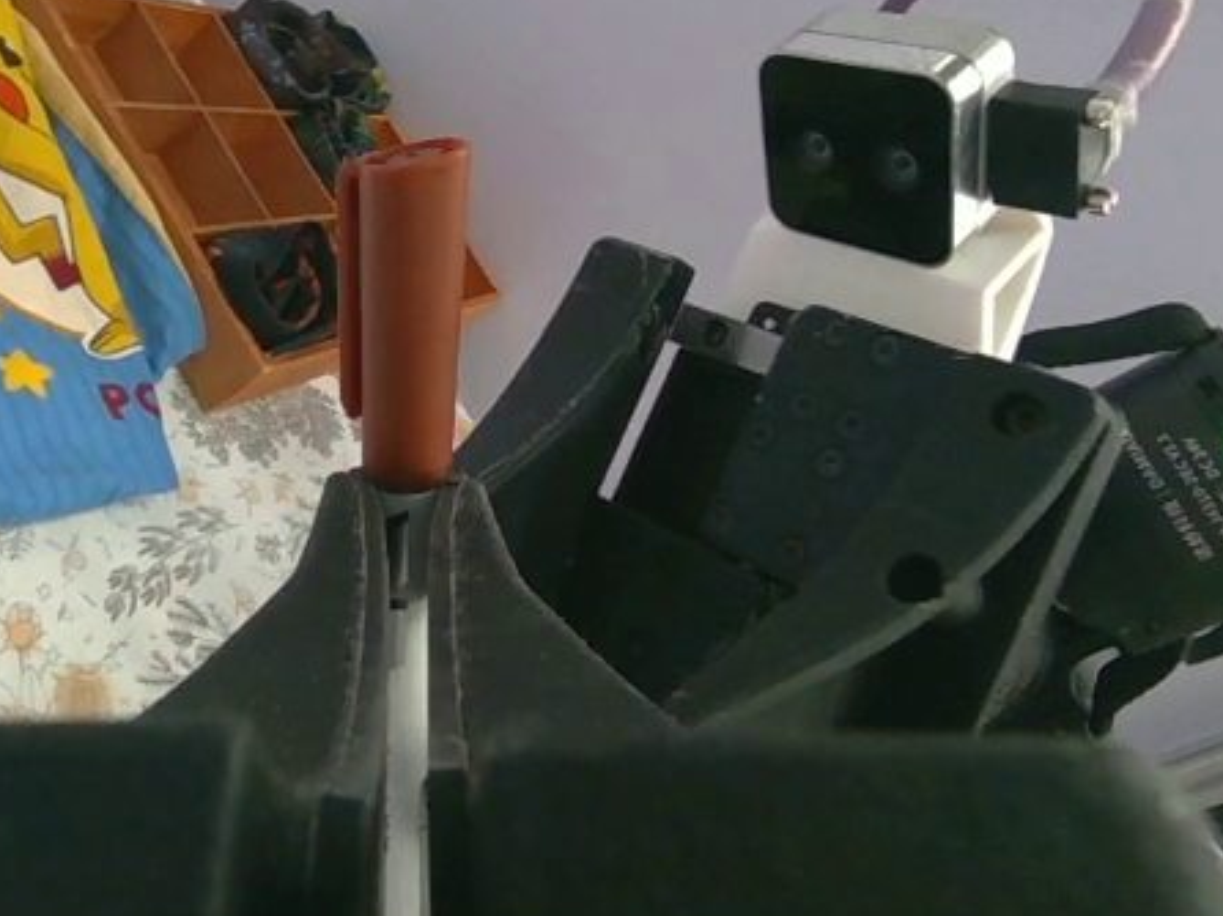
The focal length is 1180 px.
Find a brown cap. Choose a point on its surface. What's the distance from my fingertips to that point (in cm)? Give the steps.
Where the fingertips would meet: pixel (419, 493), depth ≈ 14.9 cm
Brown cap: pixel (401, 229), depth ≈ 12.4 cm
Ahead = object depth - fingertip depth = 12.4 - 14.9 = -2.5 cm
Right of the fingertips ≈ -0.1 cm
Down from the fingertips ≈ -3.1 cm
Straight-line distance = √(ahead² + right² + down²) = √((-2.5)² + (-0.1)² + (-3.1)²) = 4.0 cm
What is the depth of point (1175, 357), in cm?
25.0
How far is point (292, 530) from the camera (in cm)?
64.5
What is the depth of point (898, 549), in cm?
17.9
